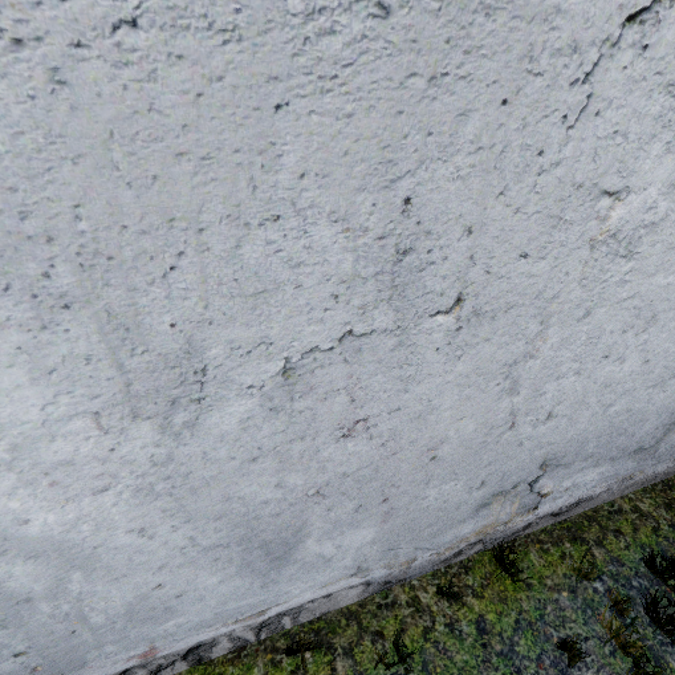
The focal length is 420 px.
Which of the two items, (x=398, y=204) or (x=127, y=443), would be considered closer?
(x=398, y=204)

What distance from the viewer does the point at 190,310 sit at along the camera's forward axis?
173 centimetres

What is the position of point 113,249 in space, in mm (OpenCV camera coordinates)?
(-772, -308, 1477)

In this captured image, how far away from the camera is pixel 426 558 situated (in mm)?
4369

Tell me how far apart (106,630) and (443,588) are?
3070mm

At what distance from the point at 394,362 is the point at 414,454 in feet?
3.24

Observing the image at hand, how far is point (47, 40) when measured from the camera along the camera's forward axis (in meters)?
1.07

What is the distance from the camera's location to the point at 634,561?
4.75 m

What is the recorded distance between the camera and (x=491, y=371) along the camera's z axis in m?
2.69

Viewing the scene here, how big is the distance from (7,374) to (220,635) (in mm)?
3237

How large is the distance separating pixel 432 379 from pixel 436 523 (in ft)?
6.48

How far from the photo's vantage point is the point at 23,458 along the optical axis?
194cm

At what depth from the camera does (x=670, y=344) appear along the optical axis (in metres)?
3.25

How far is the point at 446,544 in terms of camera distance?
4.31 meters

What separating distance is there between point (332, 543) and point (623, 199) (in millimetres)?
3077

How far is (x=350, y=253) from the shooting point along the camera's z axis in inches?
70.4

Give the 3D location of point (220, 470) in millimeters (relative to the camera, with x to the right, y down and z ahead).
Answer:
(-639, 720, 2433)

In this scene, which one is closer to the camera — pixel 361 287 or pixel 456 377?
pixel 361 287

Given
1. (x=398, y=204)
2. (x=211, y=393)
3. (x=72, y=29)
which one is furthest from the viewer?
(x=211, y=393)

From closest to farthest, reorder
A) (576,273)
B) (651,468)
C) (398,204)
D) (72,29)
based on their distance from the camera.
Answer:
(72,29) < (398,204) < (576,273) < (651,468)

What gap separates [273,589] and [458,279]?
2.99m

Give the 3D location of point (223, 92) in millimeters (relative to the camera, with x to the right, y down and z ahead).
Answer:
(-350, -759, 1265)

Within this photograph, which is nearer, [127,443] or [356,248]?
[356,248]
